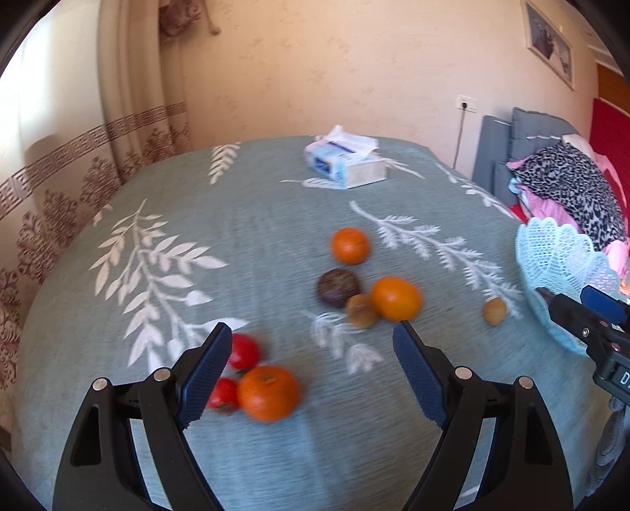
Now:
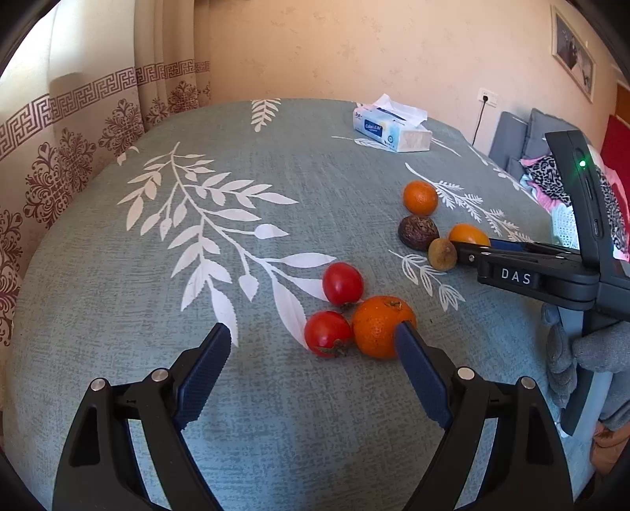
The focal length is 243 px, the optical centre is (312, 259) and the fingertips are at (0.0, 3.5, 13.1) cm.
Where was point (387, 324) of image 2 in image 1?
[258, 395]
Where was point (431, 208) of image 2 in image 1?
[360, 256]
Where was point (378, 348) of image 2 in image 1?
[257, 413]
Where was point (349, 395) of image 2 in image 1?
[237, 446]
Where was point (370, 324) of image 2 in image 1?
[244, 394]
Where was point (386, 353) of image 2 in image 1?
[265, 417]
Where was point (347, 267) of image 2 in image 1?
[241, 338]
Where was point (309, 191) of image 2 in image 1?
[239, 251]
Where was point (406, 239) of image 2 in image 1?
[323, 298]
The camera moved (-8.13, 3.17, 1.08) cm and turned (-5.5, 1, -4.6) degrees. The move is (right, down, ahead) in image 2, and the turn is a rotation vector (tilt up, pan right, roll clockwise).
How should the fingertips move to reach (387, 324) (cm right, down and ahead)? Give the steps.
In image 1: (258, 395)
Lens distortion: too large to triangulate
Depth ≈ 12.2 cm
Right of the camera ≈ 4.0 cm
Down from the camera ≈ 3.5 cm
From the fingertips = (right, down, depth) − fingertips = (4.0, 3.5, 12.2) − (0.0, 3.5, 13.1) = (4.0, 0.0, -0.9) cm
Would the fingertips close on that exact spot? maybe
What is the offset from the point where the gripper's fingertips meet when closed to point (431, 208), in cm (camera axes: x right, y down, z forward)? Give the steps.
In image 1: (360, 256)
Lens distortion: too large to triangulate
Depth ≈ 23.0 cm
Right of the camera ≈ 12.6 cm
Down from the camera ≈ -5.4 cm
From the fingertips = (right, down, depth) − fingertips = (12.6, -5.4, 23.0) − (0.0, 3.5, 13.1) = (12.6, -8.9, 9.9) cm
Would the fingertips close on that exact spot? no
